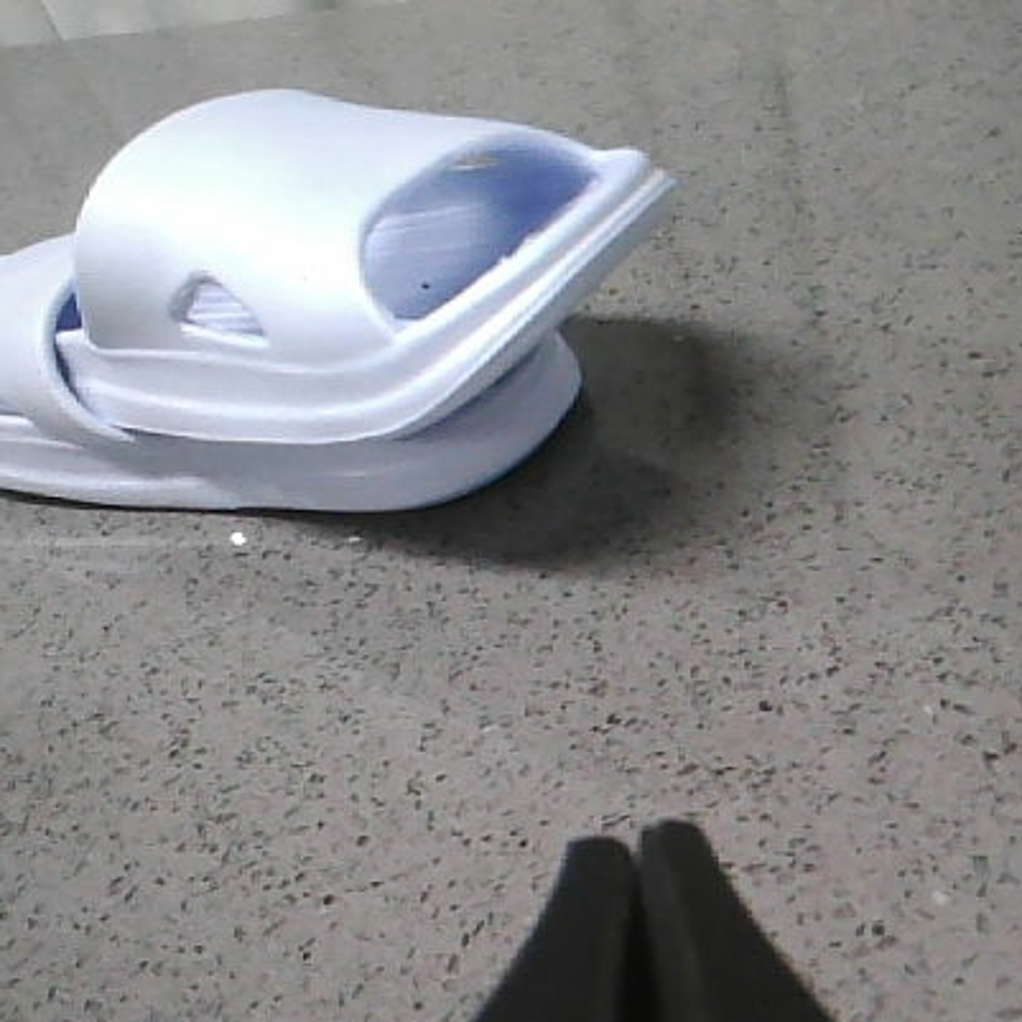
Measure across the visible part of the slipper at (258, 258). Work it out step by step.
Physical size ≈ 10.4 cm
Edges: (254, 504), (261, 92)
Size in the image = sqrt((261 - 254)^2 + (504 - 92)^2) = 412 px
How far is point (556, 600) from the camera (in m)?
0.290
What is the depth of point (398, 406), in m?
0.255
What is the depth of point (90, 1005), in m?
0.242
